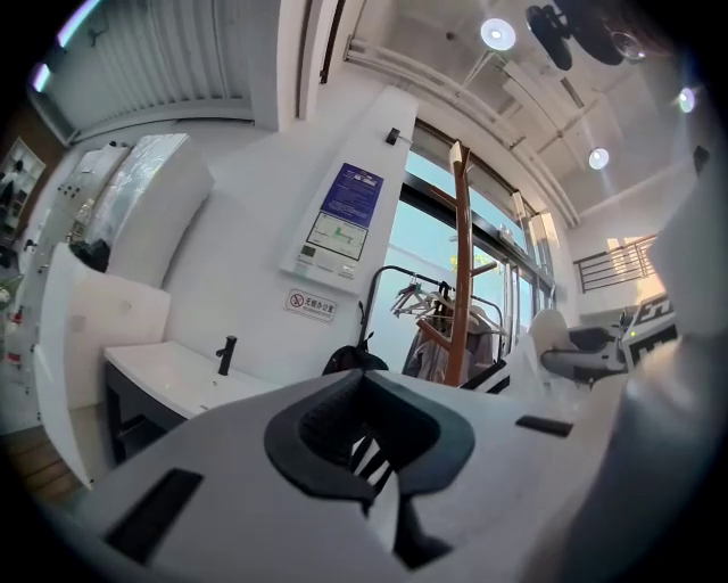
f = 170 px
The point at (223,328) further away than the point at (369,177)? Answer in JSON.
Answer: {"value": false}
The point at (255,220): more than 61 cm from the lens or not? Answer in JSON.
Answer: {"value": true}
For this image, determine the depth of the point at (294,331). In cm, please. Answer in JSON.
Answer: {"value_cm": 78.8}
Which one is less deep in the scene, the point at (375,327) or the point at (236,354)? Answer in JSON.
Answer: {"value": "point at (236,354)"}
